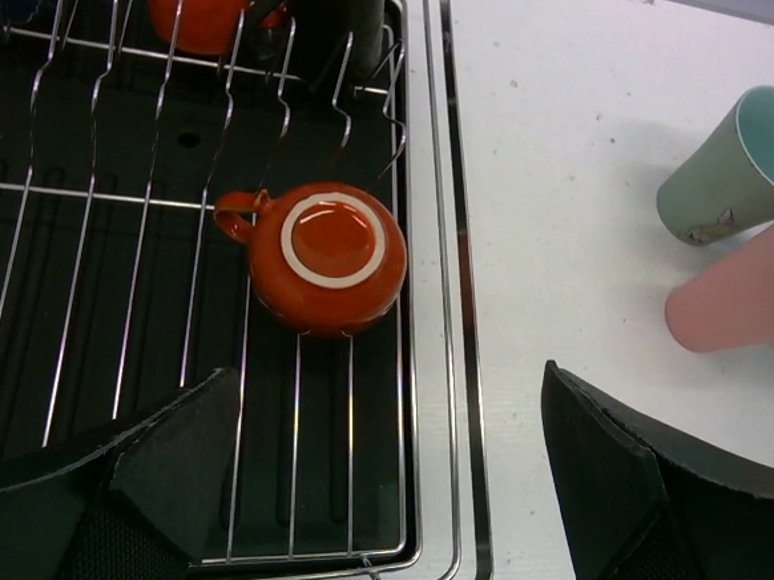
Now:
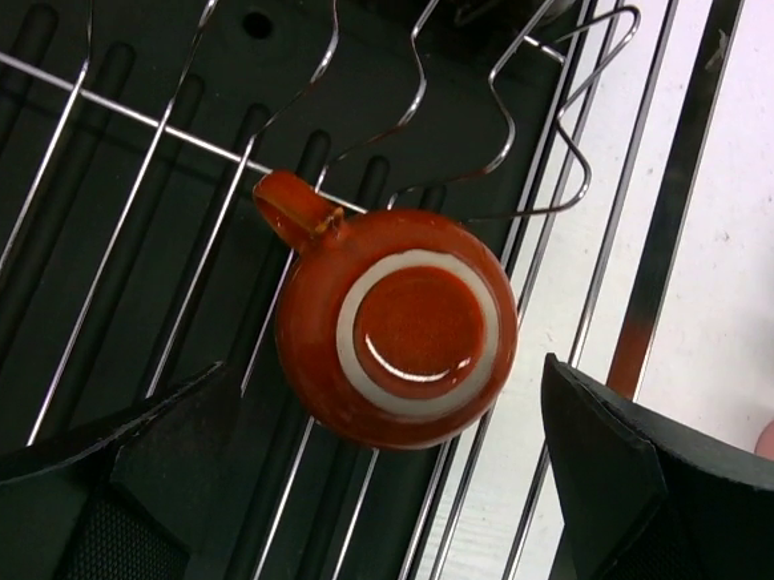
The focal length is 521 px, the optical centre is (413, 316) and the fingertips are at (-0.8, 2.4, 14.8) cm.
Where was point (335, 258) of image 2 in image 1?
[270, 216]
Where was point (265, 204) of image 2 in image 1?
[222, 214]
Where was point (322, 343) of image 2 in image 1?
[276, 261]
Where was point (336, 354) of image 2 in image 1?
[287, 265]
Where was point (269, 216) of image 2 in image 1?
[227, 228]
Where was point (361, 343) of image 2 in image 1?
[299, 253]
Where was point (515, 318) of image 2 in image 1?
[399, 232]
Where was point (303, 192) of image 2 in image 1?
[242, 196]
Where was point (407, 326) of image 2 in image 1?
[325, 238]
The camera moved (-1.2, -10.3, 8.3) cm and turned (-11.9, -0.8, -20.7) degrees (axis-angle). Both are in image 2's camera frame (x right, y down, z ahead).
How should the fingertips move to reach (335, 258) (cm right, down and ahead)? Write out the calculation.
Same point in image 1: (270, 216)
Lens distortion: small
Without the rotation = (270, 216) rotated by (11.9, 0.8, 20.7) degrees = (335, 53)
Parallax in y = 53 - 258 = -205 px
Pixels from centre = 53 - 316 = -263 px
Depth = (focal length * move down - pixels from centre * move ahead) / parallax = (521 * (-10.3) - (-263) * 8.3) / (-205) = (-5366.3 - (-2182.9)) / (-205) = -3183.4 / (-205) = 15.5 cm
Right of the camera = (x - centre x) * depth / focal length = (335 - 413) * 15.5 / 521 = -2.3 cm
Down from the camera = (y - centre y) * depth / focal length = (258 - 316) * 15.5 / 521 = -1.7 cm
From the fingertips = (right, down, depth) - fingertips = (-2.3, -1.7, 15.5) - (-0.8, 2.4, 14.8) = (-1.5, -4.1, 0.7) cm
Between the fingers? no
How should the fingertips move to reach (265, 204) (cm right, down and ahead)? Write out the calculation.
Same point in image 1: (222, 214)
Lens distortion: small
Without the rotation = (222, 214) rotated by (11.9, 0.8, 20.7) degrees = (288, 32)
Parallax in y = 32 - 204 = -172 px
Pixels from centre = 32 - 316 = -284 px
Depth = (focal length * move down - pixels from centre * move ahead) / parallax = (521 * (-10.3) - (-284) * 8.3) / (-172) = (-5366.3 - (-2357.2)) / (-172) = -3009.1 / (-172) = 17.5 cm
Right of the camera = (x - centre x) * depth / focal length = (265 - 413) * 17.5 / 521 = -5.0 cm
Down from the camera = (y - centre y) * depth / focal length = (204 - 316) * 17.5 / 521 = -3.8 cm
From the fingertips = (right, down, depth) - fingertips = (-5.0, -3.8, 17.5) - (-0.8, 2.4, 14.8) = (-4.2, -6.2, 2.7) cm
Between the fingers? no
